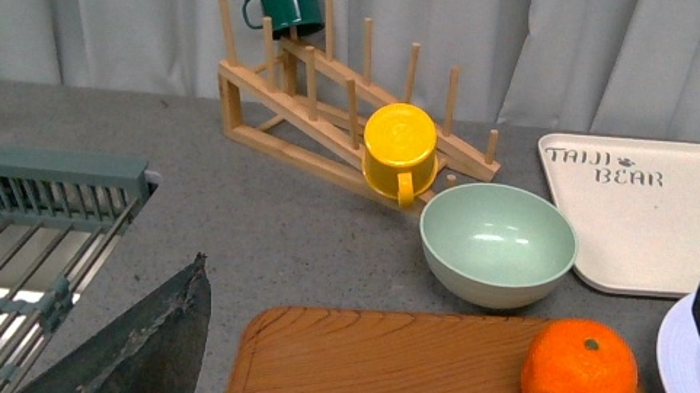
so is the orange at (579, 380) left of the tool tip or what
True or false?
False.
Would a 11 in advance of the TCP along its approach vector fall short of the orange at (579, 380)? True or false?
False.
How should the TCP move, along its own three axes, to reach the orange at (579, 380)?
4.2 in right, 8.7 in down, 6.7 in forward.
